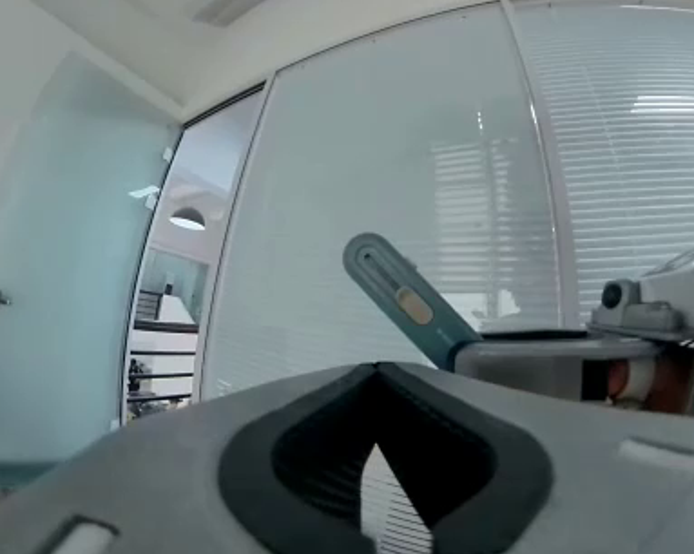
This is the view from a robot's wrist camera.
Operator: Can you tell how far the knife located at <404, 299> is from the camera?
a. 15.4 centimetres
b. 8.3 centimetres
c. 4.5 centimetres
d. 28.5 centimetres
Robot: a
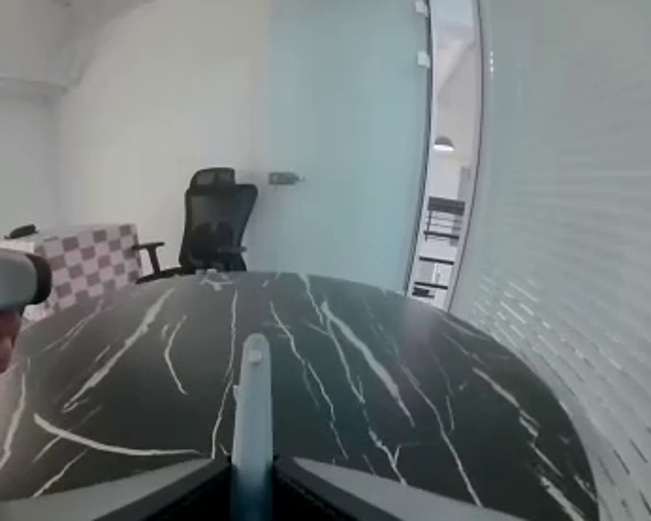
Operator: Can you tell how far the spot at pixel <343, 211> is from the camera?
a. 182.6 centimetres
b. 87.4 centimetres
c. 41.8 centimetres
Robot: a
